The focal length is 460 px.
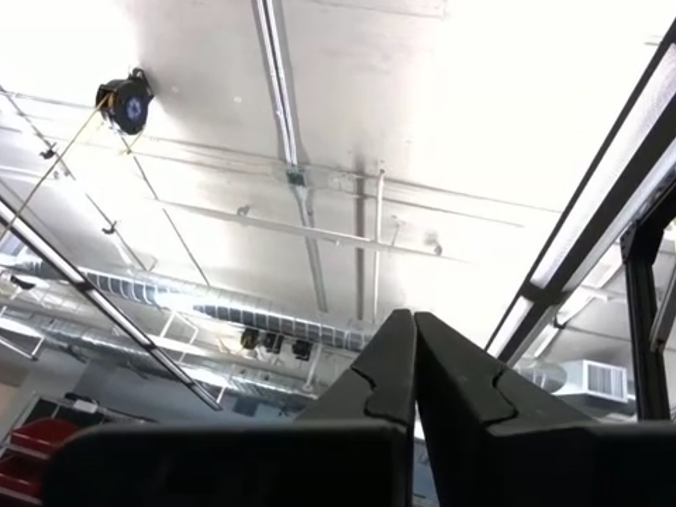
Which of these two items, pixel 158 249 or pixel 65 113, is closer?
pixel 65 113

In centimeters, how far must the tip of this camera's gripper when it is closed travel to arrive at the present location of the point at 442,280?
333.8

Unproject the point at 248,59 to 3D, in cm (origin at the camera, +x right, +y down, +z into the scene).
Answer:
(-44.7, -98.0, 234.5)

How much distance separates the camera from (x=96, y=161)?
3.475 metres

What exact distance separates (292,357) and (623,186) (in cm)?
413.7

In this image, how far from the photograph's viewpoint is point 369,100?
2308 millimetres

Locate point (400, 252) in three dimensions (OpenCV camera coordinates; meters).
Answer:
(0.443, -0.005, 3.162)

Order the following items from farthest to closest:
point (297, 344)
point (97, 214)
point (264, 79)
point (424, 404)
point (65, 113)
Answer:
1. point (297, 344)
2. point (97, 214)
3. point (65, 113)
4. point (264, 79)
5. point (424, 404)

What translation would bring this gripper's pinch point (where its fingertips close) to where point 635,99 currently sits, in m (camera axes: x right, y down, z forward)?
(0.773, -0.430, 1.039)

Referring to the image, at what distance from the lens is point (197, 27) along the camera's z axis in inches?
90.16

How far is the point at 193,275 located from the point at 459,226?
2.740m

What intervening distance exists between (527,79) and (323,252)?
2.009 meters

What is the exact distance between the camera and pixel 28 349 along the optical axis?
580.3 cm

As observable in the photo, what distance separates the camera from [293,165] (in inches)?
112.25

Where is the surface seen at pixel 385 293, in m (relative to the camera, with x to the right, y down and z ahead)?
(0.395, 0.330, 3.733)

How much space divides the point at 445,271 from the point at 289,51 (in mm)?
1816

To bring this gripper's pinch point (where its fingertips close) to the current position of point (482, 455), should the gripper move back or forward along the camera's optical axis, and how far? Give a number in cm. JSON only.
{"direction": "back", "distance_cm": 5.0}

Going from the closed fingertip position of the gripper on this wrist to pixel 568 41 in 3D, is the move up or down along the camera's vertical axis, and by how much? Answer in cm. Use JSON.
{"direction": "up", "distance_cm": 87.1}

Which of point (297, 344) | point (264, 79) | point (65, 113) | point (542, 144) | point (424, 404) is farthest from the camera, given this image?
point (297, 344)

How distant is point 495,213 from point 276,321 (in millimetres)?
2207

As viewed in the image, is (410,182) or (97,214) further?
(97,214)

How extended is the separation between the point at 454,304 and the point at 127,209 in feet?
9.143

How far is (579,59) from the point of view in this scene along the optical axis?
1.799 metres

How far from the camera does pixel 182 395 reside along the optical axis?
18.670 ft

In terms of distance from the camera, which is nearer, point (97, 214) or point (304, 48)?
point (304, 48)

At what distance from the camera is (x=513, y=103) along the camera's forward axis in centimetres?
205.2

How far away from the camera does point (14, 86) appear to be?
3078 millimetres
